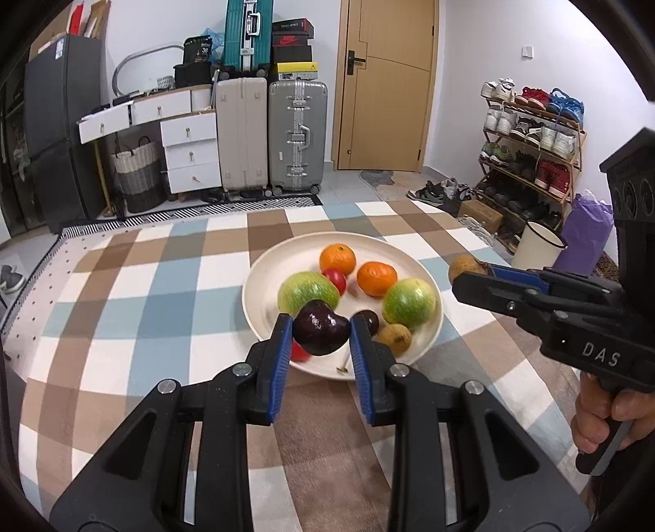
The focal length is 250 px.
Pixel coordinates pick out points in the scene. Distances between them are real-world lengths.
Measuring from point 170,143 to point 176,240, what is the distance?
1.241m

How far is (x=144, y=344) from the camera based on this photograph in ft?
0.625

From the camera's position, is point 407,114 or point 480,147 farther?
point 407,114

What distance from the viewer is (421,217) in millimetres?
434

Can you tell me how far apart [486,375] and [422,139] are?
2419 millimetres

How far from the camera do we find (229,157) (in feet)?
4.438

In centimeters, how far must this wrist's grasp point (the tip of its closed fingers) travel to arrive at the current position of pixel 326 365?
8.5

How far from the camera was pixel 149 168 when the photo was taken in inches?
49.28

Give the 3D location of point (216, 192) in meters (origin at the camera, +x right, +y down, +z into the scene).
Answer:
(-0.667, -0.409, 1.480)

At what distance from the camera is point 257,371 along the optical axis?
81 millimetres

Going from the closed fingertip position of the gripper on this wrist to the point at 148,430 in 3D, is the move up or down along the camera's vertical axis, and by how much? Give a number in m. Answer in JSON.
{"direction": "down", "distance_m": 0.017}

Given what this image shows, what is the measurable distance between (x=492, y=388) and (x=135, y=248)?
0.485 metres

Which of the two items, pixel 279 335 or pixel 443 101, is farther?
pixel 443 101

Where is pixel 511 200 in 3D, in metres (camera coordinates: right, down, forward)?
(1.149, -0.336, 1.167)

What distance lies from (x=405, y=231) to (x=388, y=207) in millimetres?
84

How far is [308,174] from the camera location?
151.2 centimetres

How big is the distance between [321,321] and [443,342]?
0.556 ft

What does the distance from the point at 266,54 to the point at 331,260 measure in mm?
1469

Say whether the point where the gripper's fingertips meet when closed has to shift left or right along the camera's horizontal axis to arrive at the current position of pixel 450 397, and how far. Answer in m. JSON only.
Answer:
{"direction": "right", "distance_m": 0.043}

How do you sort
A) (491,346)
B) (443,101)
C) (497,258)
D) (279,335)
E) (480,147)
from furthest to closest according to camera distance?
(443,101), (480,147), (497,258), (491,346), (279,335)

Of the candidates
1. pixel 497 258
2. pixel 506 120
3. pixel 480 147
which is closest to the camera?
pixel 497 258

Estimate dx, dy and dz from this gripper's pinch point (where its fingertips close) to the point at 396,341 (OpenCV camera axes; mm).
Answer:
(61, 34, 58)

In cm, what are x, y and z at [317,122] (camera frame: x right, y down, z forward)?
(-1.9, -78.5, 133.1)

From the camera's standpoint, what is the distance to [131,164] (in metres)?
1.137

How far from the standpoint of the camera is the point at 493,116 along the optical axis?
42.26 inches

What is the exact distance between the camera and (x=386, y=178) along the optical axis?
79.03 inches

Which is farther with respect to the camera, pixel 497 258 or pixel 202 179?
pixel 202 179
